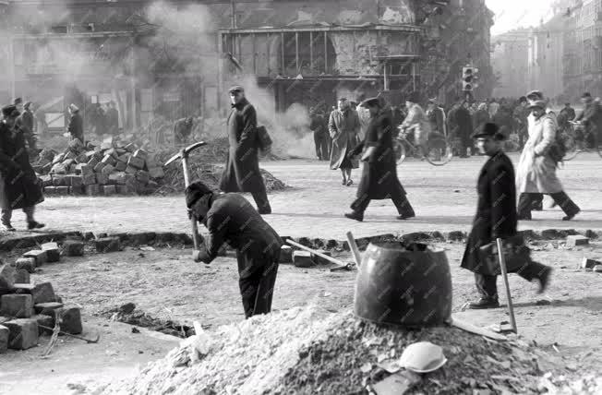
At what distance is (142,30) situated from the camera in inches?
1358

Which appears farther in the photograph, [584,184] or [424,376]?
[584,184]

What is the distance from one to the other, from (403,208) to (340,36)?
21.8 metres

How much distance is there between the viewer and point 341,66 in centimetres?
3238

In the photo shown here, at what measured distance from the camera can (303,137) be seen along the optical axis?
30.0 metres

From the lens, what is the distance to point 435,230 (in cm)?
1061

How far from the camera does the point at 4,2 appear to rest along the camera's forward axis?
3572 cm

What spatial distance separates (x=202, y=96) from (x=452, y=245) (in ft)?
83.0

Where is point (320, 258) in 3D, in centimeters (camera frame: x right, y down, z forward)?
(23, 71, 935)

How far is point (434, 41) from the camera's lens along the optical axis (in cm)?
3647

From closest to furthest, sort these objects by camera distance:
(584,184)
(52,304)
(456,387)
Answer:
(456,387)
(52,304)
(584,184)

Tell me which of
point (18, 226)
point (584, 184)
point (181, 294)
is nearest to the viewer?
point (181, 294)

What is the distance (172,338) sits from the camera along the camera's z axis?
251 inches

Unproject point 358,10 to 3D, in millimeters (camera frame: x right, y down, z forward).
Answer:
(2355, -7629, 33188)

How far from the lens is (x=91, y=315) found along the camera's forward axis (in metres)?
7.27

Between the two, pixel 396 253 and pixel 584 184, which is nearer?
pixel 396 253

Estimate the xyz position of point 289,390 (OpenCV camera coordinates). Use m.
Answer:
(-0.06, 1.03, 4.32)

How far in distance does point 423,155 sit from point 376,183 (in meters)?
10.2

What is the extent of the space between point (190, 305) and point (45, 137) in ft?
91.7

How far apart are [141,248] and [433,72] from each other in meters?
27.9

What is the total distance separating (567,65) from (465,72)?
46.2 metres

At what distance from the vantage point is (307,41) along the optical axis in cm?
3275
